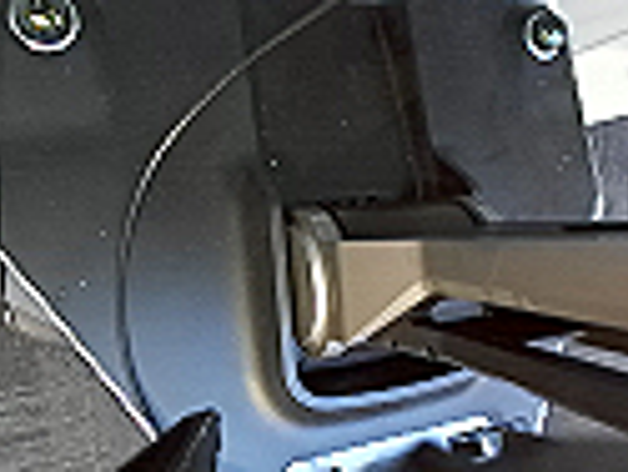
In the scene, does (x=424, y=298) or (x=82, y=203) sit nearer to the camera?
(x=424, y=298)

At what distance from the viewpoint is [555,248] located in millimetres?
190

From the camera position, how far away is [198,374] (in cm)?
37.2

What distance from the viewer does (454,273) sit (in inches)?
9.28

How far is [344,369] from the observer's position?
45.9cm

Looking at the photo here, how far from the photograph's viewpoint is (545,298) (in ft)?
0.64

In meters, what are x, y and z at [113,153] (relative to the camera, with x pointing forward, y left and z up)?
(0.372, 0.172, 0.071)

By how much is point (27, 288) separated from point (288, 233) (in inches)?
8.47

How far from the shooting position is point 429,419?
45.1cm

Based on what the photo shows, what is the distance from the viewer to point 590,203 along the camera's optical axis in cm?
57.6

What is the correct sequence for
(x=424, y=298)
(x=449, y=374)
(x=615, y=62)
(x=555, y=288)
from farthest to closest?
(x=615, y=62) → (x=449, y=374) → (x=424, y=298) → (x=555, y=288)

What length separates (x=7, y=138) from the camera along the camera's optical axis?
1.121ft

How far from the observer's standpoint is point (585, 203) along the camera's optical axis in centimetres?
57.3

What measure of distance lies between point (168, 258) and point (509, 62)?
45.6 cm

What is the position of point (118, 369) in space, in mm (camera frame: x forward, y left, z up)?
(350, 160, -109)

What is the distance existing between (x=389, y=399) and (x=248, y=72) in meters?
0.35

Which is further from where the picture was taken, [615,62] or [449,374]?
[615,62]

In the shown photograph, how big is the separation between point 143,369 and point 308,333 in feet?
0.46

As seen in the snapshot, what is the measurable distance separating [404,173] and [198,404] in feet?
1.06

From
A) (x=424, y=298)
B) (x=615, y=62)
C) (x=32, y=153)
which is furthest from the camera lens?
(x=615, y=62)

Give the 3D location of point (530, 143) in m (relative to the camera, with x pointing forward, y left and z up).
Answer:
(0.553, -0.250, 0.108)

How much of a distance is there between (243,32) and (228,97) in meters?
0.07

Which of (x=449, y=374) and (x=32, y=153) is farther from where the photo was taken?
(x=449, y=374)
